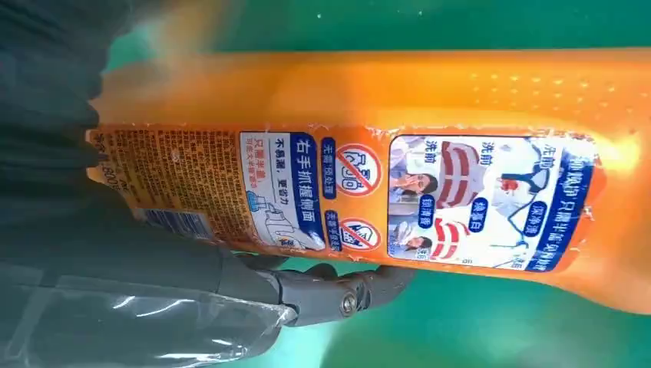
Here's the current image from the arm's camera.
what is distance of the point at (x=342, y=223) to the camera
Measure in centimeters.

10.2 cm

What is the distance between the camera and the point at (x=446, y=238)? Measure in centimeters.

9.6 cm

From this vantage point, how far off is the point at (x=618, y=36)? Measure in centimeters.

10.7 cm

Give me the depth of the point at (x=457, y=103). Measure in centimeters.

8.2 cm

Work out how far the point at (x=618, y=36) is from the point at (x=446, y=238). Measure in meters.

0.089 m

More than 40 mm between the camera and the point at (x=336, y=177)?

yes

